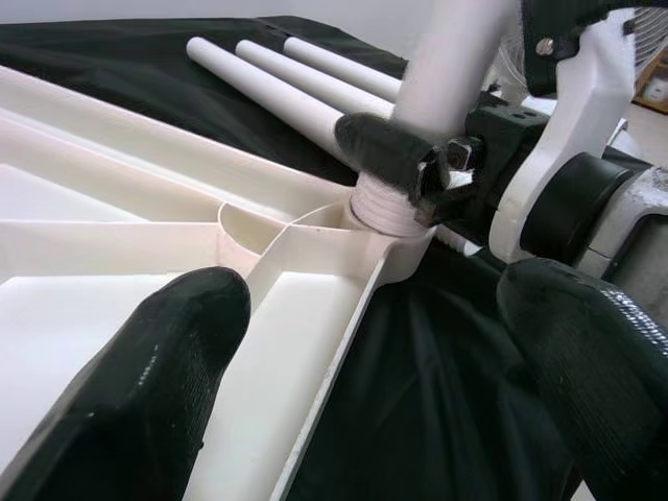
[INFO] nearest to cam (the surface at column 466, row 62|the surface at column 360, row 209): surface at column 466, row 62
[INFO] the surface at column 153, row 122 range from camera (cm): 28.8
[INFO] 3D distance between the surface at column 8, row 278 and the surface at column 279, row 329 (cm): 12.2
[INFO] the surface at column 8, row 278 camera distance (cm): 18.5
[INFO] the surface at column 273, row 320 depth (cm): 20.1
